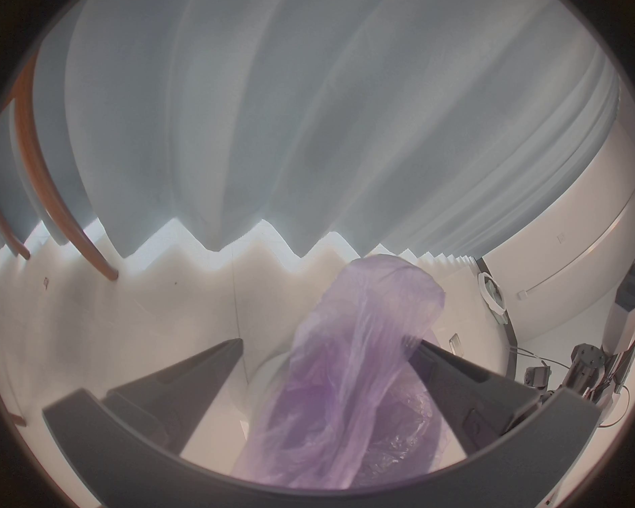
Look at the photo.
the surface at (466, 158) depth = 10.4 inches
true distance the surface at (406, 248) to the surface at (455, 258) = 30.7 inches
nearest pick (the surface at (230, 217), the surface at (479, 233)) = The surface at (230, 217)
the surface at (455, 258) depth value = 42.7 inches
the surface at (344, 233) distance to camera = 21.1 inches
